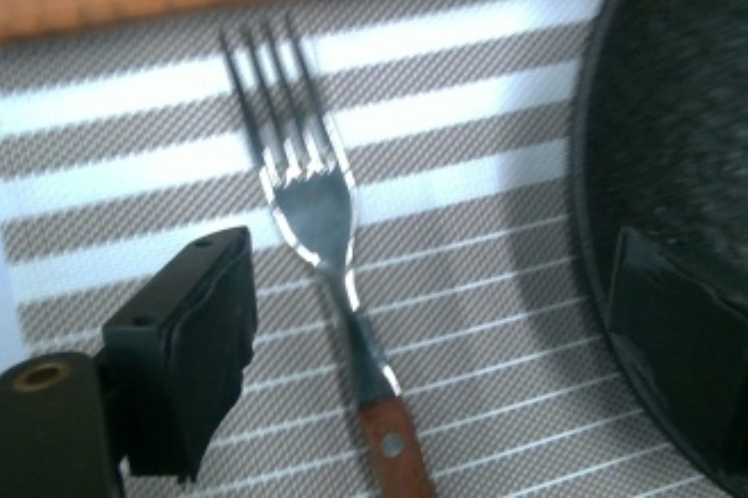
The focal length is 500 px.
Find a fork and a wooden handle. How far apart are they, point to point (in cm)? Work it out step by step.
Fork: at (296, 148), depth ≈ 14.1 cm
Wooden handle: at (394, 449), depth ≈ 13.6 cm
Gap across the image ≈ 8.8 cm
Depth gap = 14.1 − 13.6 = 0.5 cm
Straight-line distance = √(gap across the image² + depth gap²) = √(8.8² + 0.5²) = 8.8 cm
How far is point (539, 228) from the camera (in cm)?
15.0
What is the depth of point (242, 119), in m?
0.139
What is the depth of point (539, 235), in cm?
15.0
